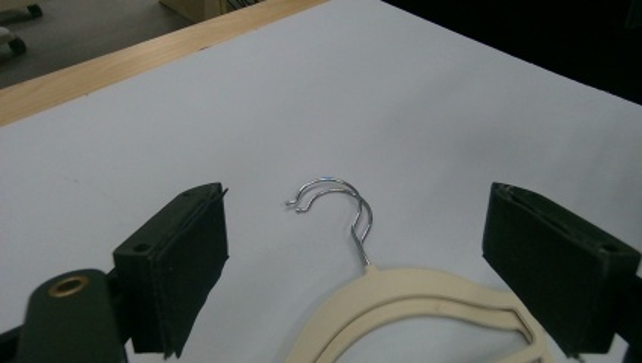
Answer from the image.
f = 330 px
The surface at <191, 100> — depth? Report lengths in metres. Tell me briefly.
0.306 metres from the camera.
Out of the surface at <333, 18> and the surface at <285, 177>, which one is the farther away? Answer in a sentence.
The surface at <333, 18> is further away.
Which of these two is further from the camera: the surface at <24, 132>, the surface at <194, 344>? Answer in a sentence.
That would be the surface at <24, 132>.
